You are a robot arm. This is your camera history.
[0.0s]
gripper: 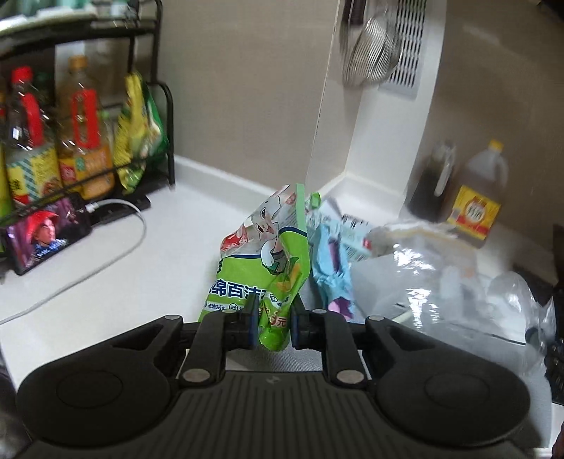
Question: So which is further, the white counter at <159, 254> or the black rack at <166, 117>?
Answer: the black rack

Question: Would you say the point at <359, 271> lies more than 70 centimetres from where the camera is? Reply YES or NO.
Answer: NO

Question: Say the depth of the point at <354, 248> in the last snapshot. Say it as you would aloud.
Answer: thirty-seven centimetres

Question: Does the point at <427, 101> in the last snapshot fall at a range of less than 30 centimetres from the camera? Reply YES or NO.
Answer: NO

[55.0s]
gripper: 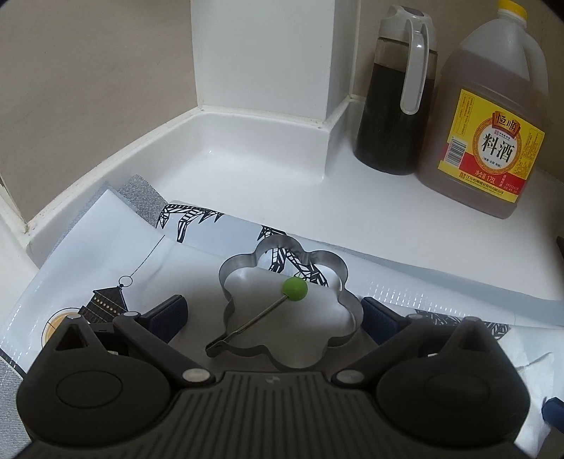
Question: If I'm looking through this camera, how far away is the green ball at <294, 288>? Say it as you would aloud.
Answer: fifteen centimetres

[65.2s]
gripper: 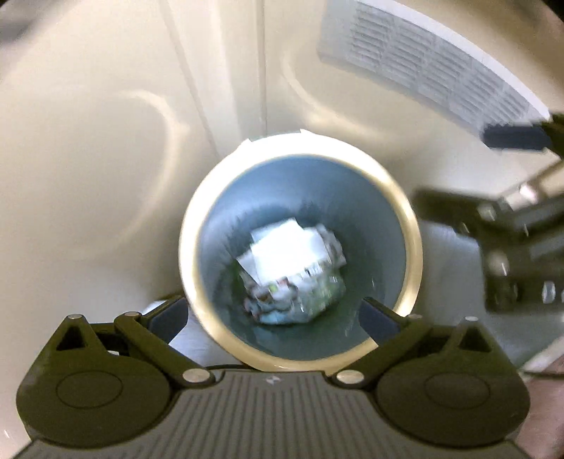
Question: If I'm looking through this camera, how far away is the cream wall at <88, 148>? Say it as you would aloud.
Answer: fourteen centimetres

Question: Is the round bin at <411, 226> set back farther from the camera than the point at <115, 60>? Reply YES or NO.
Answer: YES

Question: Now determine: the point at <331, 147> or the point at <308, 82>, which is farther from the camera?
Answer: the point at <331, 147>

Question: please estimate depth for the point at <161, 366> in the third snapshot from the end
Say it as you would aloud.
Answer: seven centimetres

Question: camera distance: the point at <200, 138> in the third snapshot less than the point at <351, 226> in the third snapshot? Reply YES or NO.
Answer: YES

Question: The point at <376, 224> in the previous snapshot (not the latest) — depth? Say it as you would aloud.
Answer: twenty-two centimetres

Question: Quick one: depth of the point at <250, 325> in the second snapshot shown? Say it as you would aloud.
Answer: fourteen centimetres

